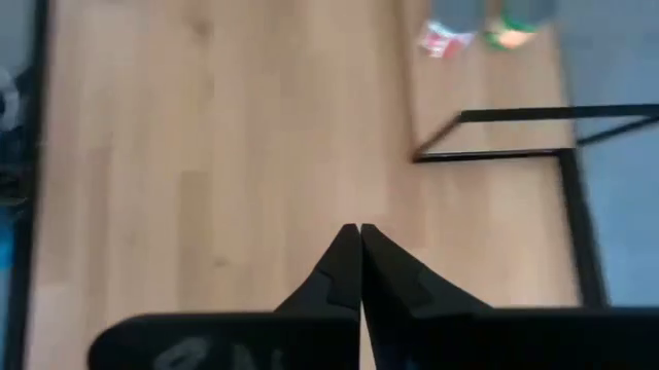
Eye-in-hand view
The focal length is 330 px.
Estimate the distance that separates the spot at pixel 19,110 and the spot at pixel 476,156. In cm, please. 64.3
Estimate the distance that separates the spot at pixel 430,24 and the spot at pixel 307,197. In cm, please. 26.5
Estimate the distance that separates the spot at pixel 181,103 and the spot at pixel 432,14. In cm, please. 35.2
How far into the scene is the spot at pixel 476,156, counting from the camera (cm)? 46.1
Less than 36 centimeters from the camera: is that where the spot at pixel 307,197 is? no
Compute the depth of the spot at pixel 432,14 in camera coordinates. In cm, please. 38.8
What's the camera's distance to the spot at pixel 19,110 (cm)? 46.4
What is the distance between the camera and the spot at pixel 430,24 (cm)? 39.5
